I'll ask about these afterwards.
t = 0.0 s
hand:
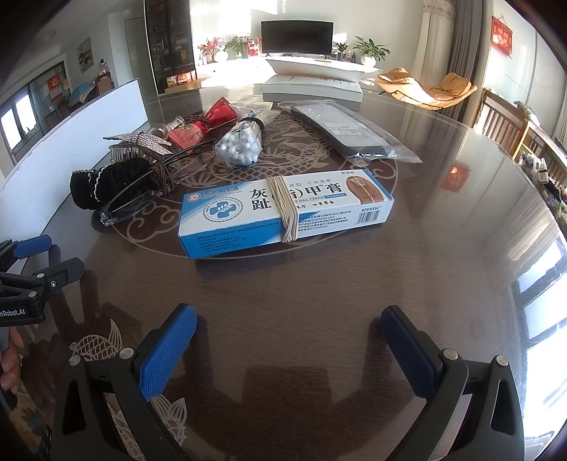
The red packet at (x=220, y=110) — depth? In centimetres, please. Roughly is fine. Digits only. 25
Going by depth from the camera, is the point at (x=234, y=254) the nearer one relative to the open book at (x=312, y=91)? yes
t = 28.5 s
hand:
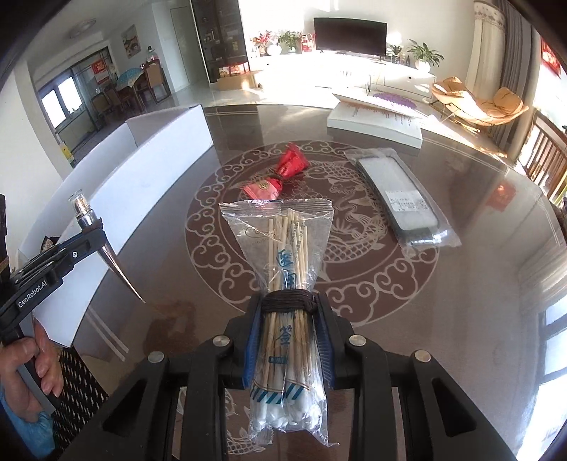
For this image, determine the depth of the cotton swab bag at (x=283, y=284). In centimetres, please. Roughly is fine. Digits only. 12
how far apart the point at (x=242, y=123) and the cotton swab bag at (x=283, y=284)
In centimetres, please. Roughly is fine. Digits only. 50
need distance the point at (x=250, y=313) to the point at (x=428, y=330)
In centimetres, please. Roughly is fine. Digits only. 20
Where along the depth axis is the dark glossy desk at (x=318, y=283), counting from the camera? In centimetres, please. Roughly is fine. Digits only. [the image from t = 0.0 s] 13
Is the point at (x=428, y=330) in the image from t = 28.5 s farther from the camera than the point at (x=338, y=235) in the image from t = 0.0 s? yes
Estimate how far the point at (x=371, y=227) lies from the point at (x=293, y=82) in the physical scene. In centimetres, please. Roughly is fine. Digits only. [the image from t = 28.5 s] 290
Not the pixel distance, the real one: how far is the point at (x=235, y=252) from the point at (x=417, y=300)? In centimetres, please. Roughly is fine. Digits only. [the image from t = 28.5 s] 22
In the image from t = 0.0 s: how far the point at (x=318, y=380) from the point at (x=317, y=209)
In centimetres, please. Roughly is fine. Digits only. 10
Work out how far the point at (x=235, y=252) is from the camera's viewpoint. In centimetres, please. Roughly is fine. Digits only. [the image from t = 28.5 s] 26
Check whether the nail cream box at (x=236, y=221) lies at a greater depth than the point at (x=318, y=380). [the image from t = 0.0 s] yes
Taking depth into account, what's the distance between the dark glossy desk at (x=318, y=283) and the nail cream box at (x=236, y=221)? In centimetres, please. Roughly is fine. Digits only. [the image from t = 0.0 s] 6
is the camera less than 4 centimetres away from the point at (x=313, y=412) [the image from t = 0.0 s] no
